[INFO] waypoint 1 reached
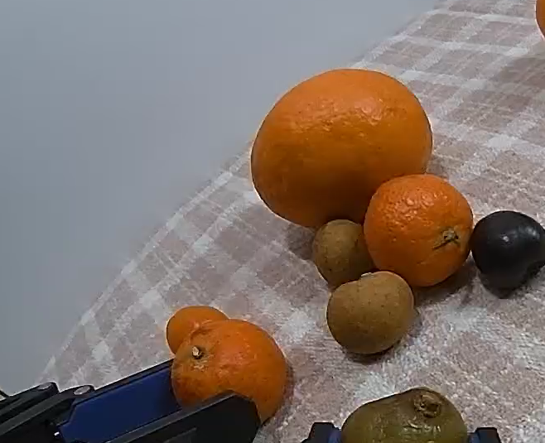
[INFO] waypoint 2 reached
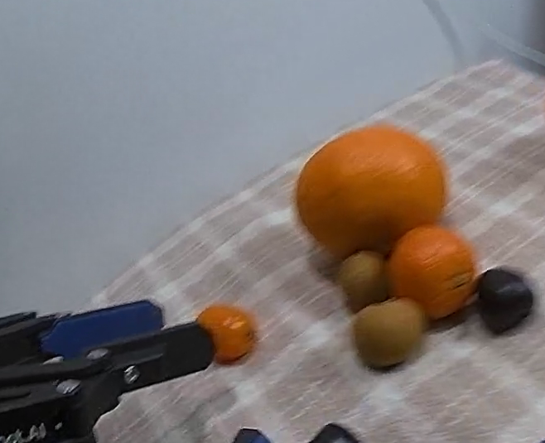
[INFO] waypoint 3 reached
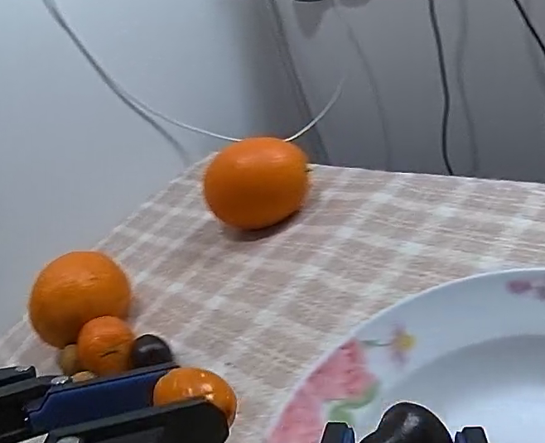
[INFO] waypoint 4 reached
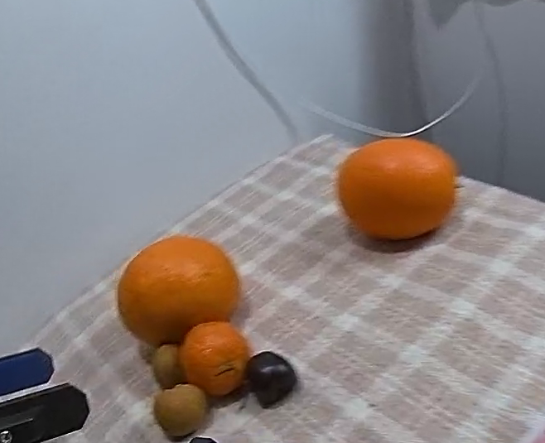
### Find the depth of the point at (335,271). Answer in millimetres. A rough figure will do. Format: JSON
{"result_mm": 312}

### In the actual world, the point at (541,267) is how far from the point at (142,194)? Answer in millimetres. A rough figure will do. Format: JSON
{"result_mm": 310}

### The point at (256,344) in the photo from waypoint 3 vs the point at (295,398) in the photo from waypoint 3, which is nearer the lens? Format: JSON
{"result": "point at (295,398) in the photo from waypoint 3"}

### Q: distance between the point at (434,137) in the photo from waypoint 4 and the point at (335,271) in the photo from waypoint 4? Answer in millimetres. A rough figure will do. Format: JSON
{"result_mm": 354}

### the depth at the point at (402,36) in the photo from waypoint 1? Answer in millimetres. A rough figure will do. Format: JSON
{"result_mm": 340}

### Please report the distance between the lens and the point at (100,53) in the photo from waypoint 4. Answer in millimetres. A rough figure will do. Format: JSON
{"result_mm": 368}

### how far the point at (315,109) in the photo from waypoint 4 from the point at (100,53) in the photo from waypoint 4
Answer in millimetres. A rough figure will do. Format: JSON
{"result_mm": 228}

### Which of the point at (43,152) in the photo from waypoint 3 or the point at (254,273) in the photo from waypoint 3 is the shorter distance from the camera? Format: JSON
{"result": "point at (254,273) in the photo from waypoint 3"}

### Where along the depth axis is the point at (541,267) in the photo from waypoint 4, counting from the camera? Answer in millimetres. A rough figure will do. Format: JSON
{"result_mm": 254}

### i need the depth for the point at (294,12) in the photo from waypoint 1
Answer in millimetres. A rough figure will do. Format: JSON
{"result_mm": 328}

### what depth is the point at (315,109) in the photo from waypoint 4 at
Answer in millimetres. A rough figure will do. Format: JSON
{"result_mm": 509}

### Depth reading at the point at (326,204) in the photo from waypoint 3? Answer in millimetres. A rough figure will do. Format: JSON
{"result_mm": 358}

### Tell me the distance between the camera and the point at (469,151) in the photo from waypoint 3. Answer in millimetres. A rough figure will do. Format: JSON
{"result_mm": 523}

